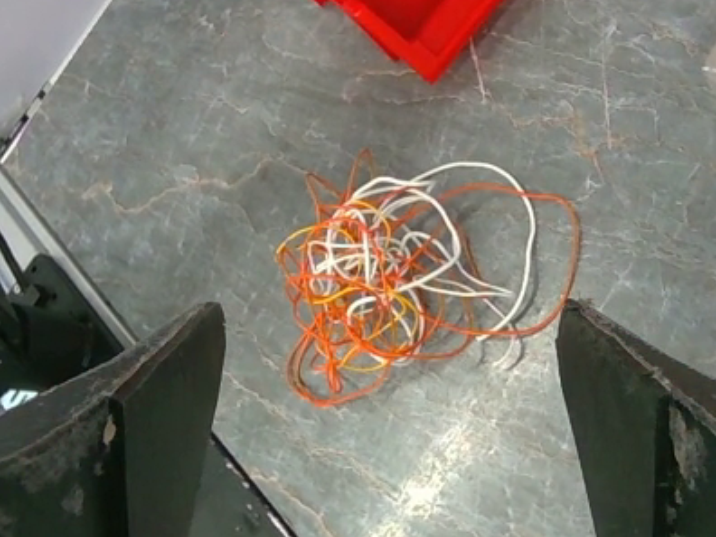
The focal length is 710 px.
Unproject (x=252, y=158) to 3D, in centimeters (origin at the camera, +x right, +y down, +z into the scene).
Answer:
(-8.0, -8.4, 53.8)

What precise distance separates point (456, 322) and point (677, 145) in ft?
0.54

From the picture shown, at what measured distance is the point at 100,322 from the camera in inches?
22.43

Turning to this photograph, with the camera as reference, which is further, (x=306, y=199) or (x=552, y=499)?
(x=306, y=199)

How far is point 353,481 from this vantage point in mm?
440

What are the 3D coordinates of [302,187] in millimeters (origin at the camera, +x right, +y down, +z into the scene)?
(-39, -59, 509)

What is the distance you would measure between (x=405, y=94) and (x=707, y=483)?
0.43 metres

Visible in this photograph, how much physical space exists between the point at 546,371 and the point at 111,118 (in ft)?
1.45

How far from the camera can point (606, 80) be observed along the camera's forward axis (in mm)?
416

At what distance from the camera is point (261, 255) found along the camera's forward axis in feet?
1.68

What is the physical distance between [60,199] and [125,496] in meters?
0.59

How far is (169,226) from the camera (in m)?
0.56

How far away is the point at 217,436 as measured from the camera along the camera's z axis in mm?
498

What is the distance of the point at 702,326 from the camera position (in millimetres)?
362

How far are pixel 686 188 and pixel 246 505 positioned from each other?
13.20 inches

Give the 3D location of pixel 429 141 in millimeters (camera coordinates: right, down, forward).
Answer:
(48, -85, 466)

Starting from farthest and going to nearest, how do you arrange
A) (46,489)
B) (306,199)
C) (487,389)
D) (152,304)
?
(152,304)
(306,199)
(487,389)
(46,489)

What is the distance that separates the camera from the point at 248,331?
1.653 feet

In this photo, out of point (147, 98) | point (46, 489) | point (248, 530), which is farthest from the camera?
point (147, 98)

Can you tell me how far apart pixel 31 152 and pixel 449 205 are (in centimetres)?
43.2

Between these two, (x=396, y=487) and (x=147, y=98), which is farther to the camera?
(x=147, y=98)

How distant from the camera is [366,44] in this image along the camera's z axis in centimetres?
51.0

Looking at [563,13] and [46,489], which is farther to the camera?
[563,13]
